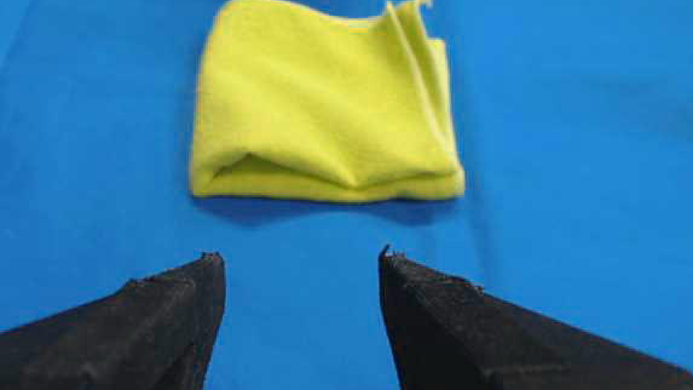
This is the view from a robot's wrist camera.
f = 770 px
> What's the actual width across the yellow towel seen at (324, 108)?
14.0 cm.
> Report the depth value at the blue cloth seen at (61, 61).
47.4 cm.
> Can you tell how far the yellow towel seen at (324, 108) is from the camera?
42.2 cm.
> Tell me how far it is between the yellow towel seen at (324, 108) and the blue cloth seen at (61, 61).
17.3 cm.
